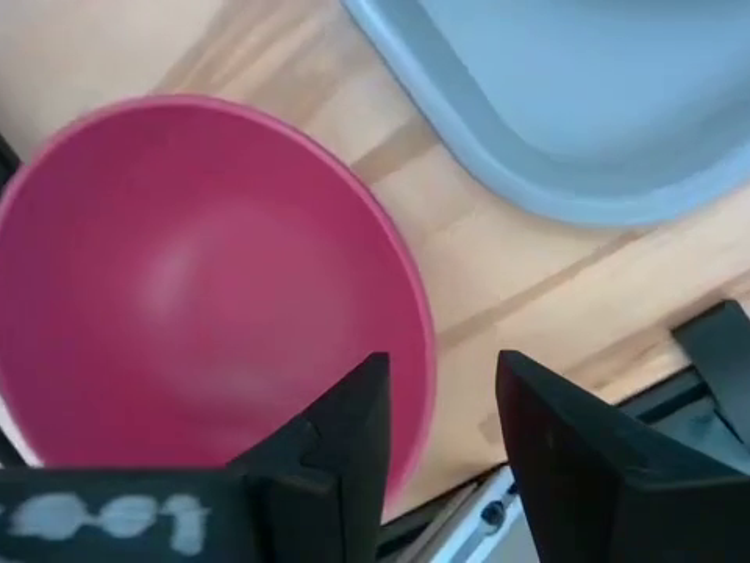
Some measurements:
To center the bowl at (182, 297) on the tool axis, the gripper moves 116 millimetres left and 32 millimetres down.
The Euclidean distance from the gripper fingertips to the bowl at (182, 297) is 175 millimetres.
